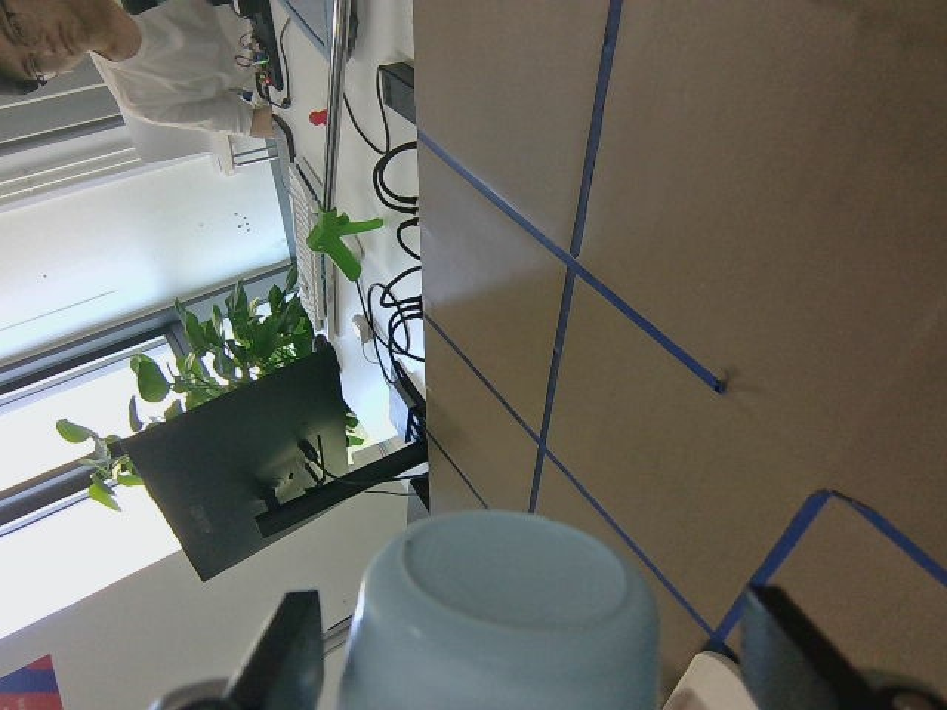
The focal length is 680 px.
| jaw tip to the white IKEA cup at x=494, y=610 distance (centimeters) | 4.4 |
